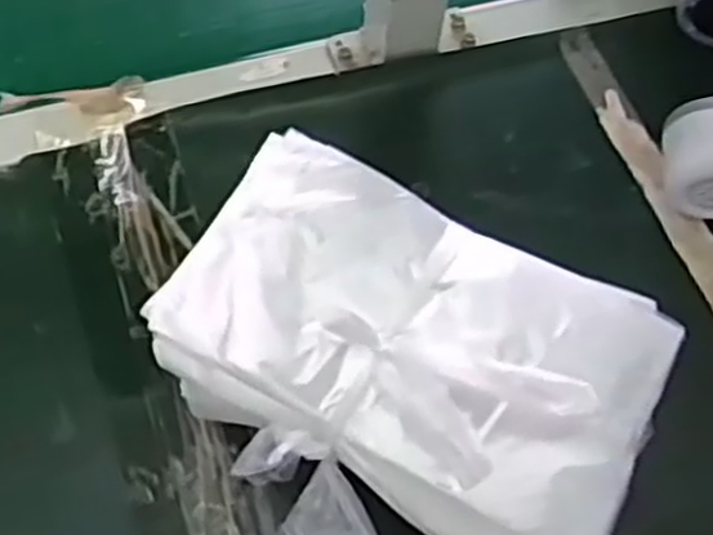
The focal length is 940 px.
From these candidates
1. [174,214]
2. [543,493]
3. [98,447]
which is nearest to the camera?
[543,493]

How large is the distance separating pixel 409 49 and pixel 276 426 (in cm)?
27.9

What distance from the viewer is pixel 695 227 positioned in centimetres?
56.9

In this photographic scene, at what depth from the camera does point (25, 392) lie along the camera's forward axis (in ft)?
1.635

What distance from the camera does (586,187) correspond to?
0.583 meters

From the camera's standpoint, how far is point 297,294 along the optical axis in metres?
0.464

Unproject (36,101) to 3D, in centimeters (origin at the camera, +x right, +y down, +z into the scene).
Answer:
(-20.5, -10.6, 58.9)

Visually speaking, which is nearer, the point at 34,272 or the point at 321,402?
the point at 321,402

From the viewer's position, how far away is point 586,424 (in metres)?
0.448

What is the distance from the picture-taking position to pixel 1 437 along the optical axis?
49.0 centimetres

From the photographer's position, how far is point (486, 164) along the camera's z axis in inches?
22.78

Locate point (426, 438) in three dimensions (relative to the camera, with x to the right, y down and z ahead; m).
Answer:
(0.032, 0.078, 0.436)

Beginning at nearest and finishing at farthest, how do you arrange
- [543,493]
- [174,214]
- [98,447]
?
[543,493] → [98,447] → [174,214]

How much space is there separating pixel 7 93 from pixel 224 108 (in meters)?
0.142

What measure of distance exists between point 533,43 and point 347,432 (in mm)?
321

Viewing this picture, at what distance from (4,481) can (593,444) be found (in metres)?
0.294

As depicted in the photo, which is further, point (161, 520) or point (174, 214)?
point (174, 214)

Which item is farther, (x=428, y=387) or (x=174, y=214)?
(x=174, y=214)

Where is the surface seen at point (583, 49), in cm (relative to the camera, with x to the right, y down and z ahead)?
(15.2, -14.7, 62.8)

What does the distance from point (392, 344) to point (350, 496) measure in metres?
0.074

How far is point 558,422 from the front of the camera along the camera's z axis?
17.53 inches

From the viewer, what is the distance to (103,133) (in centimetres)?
56.8

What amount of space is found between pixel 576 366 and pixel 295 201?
0.533 ft
